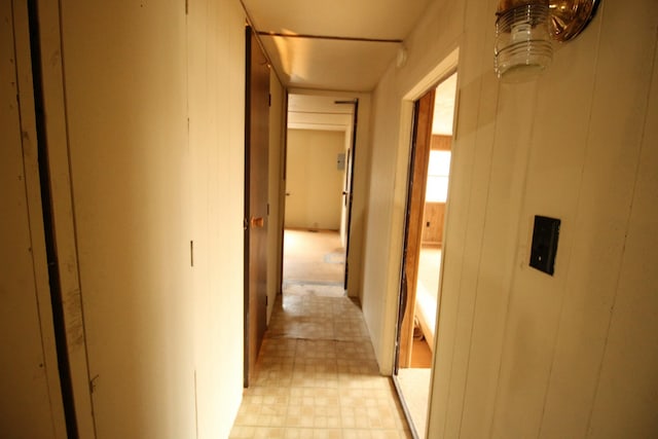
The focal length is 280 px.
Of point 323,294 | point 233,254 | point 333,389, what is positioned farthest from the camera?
point 323,294

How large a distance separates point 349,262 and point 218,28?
2.79m

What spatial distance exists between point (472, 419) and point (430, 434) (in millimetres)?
505

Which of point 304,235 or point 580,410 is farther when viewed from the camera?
point 304,235

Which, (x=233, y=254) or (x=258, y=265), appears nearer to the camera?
(x=233, y=254)

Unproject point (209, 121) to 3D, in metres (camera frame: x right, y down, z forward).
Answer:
(-0.50, -0.41, 1.17)

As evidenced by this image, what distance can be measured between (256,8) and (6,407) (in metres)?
1.90

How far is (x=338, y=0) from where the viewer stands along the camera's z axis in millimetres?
1473

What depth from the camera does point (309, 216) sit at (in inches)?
288

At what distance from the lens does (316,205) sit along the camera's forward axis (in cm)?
727

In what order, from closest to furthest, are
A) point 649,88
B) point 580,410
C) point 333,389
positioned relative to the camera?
1. point 649,88
2. point 580,410
3. point 333,389

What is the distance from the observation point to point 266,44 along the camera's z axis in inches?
81.9

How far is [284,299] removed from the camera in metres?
3.29

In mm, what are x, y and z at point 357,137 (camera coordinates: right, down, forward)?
(338, -982, 3332)

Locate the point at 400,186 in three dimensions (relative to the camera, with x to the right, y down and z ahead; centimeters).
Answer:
(50, -23, 196)

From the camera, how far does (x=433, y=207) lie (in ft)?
18.9

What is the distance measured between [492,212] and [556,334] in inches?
14.8

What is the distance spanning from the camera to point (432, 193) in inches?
227

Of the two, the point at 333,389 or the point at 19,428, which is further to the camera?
the point at 333,389

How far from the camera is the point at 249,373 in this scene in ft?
6.36

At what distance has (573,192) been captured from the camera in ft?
1.92

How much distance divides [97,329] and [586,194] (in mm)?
1065

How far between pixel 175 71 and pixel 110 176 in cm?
46
